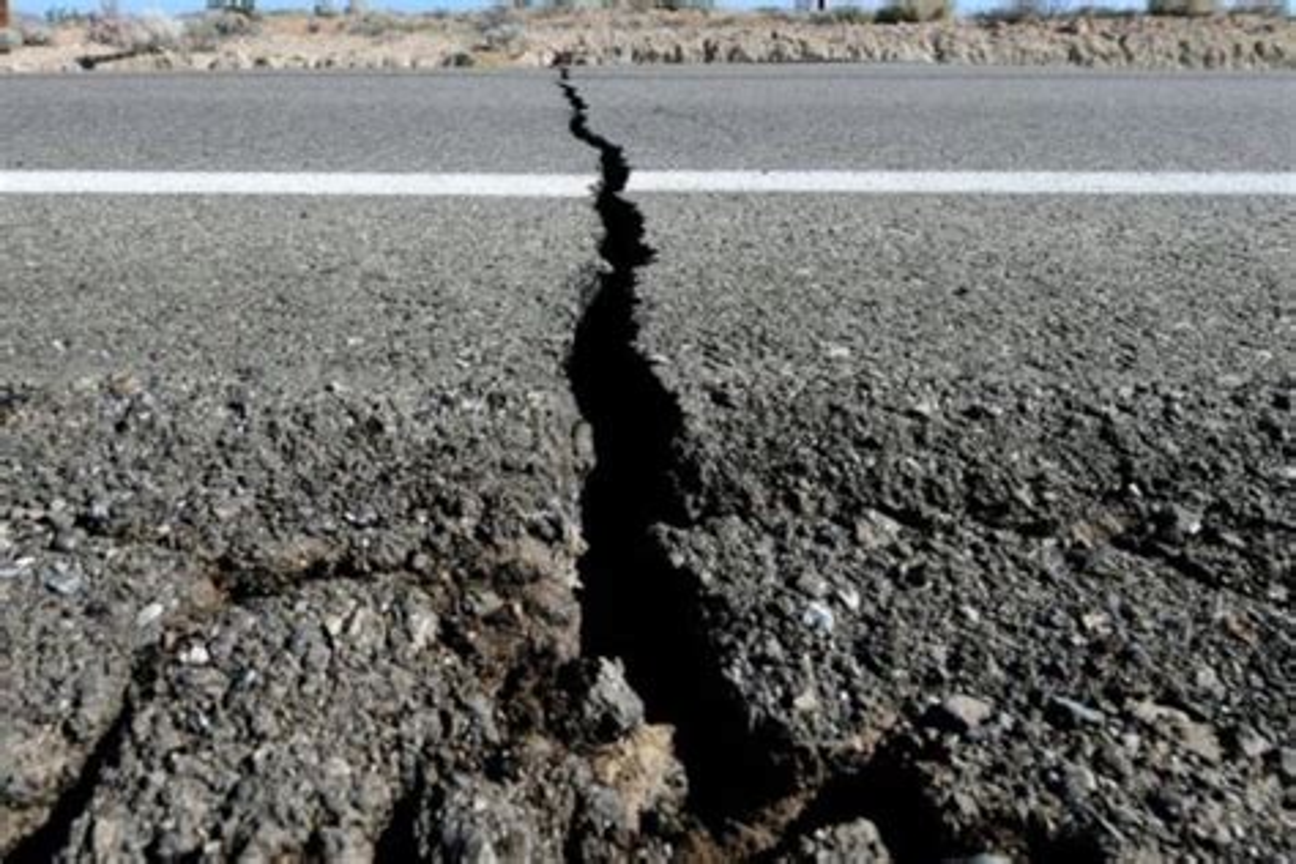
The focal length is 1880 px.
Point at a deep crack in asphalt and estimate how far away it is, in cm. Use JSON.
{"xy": [632, 518], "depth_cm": 102.2}
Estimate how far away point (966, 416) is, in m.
1.096
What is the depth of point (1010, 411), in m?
1.105
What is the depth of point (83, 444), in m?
1.058
